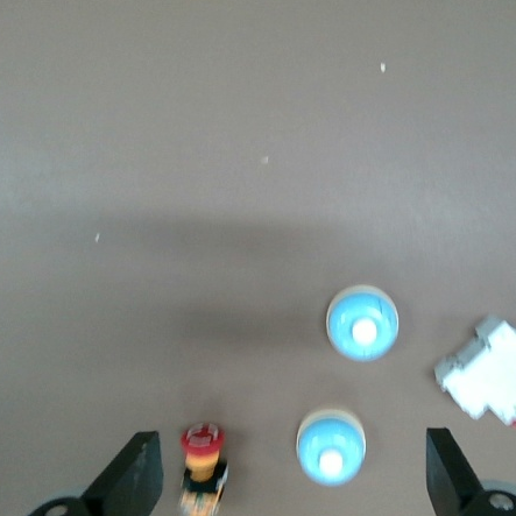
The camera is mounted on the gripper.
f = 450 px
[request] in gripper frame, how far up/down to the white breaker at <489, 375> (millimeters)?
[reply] 50 down
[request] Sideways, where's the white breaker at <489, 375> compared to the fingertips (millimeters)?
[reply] 152 to the right
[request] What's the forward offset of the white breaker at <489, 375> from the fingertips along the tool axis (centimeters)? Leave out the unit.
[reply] 20.7
